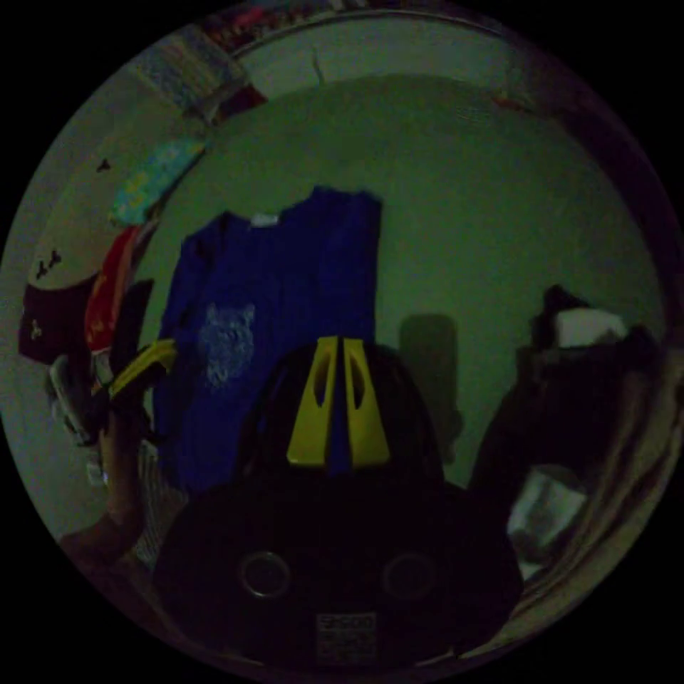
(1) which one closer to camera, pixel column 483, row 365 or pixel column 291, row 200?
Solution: Pixel column 483, row 365
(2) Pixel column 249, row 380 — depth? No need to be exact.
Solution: 0.25 meters
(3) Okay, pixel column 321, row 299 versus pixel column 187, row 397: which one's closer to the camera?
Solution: Pixel column 321, row 299
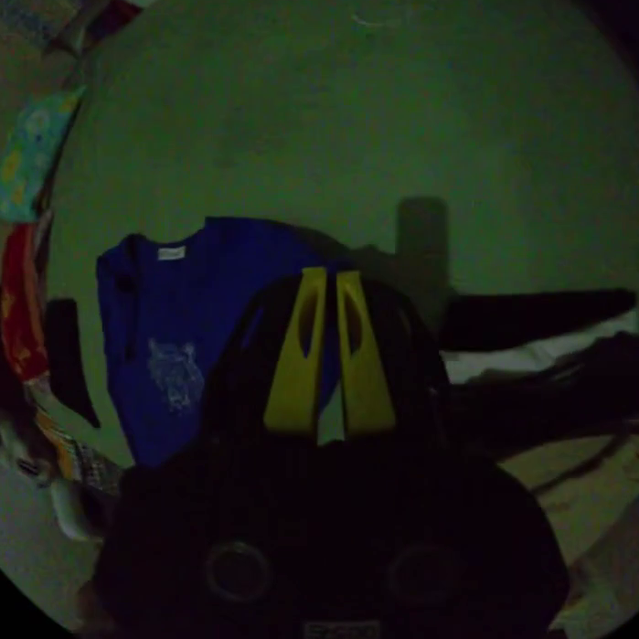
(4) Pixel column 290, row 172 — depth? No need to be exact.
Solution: 0.31 meters
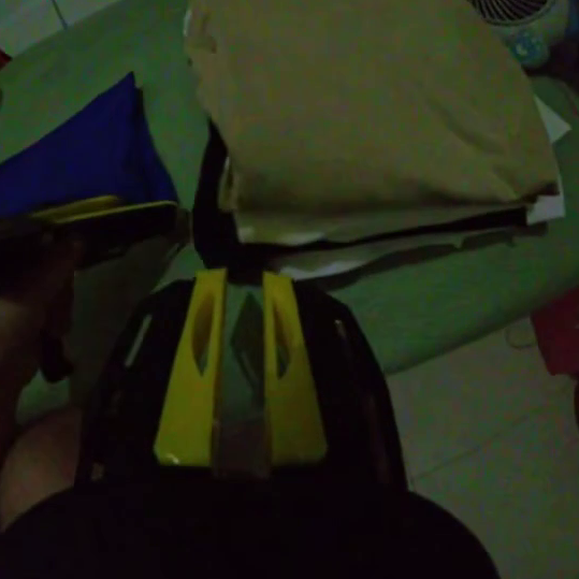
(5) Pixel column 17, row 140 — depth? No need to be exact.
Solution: 0.48 meters
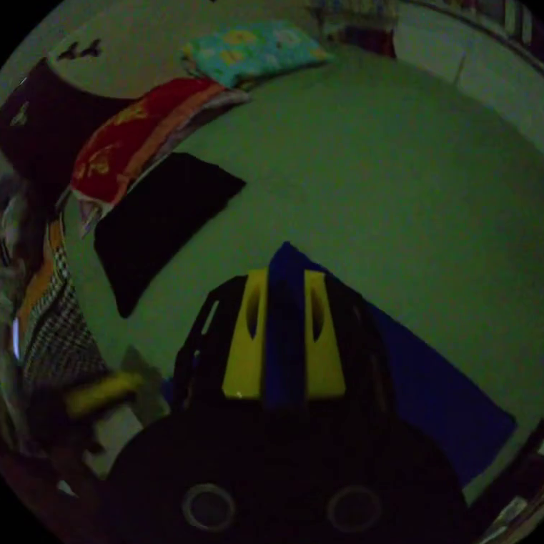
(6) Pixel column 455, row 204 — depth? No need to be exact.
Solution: 0.26 meters
